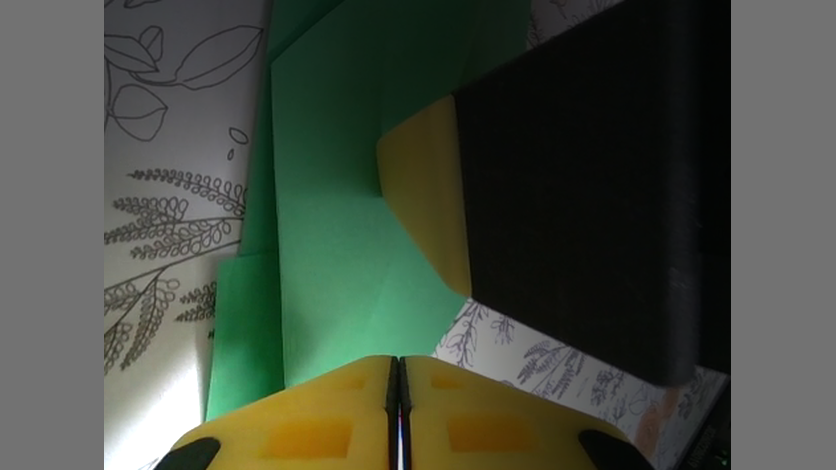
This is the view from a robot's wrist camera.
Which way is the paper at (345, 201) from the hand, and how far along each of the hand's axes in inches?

0.5 to the left, 0.7 up and 1.4 forward

